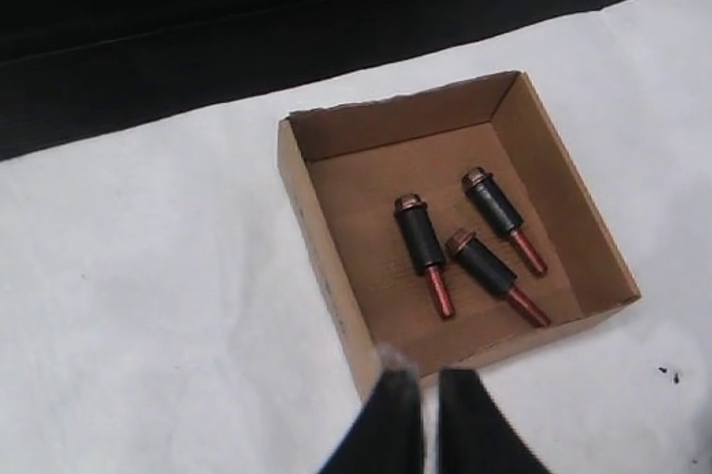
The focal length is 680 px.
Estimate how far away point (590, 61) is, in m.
0.485
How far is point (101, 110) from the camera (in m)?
0.389
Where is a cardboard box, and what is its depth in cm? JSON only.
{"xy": [366, 183], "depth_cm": 40.3}
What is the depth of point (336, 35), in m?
0.461
